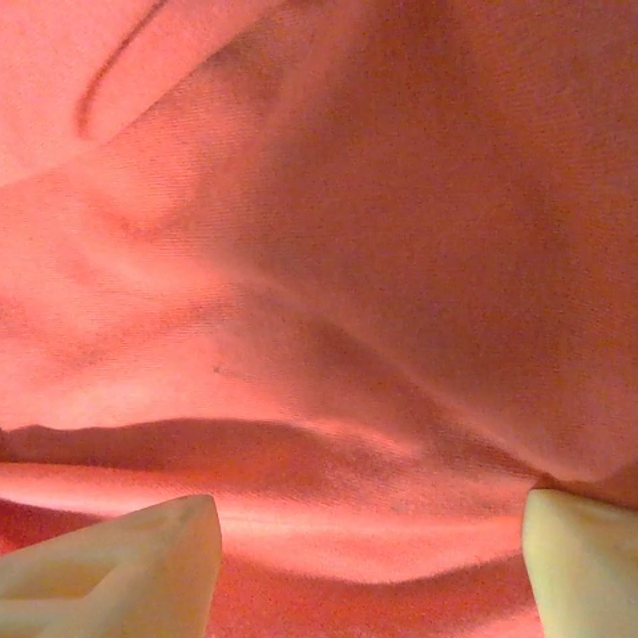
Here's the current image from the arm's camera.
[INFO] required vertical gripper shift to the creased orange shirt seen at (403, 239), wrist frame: up: 4.6 centimetres
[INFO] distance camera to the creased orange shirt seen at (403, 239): 8.8 centimetres
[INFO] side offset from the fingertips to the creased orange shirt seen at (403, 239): right: 0.5 centimetres
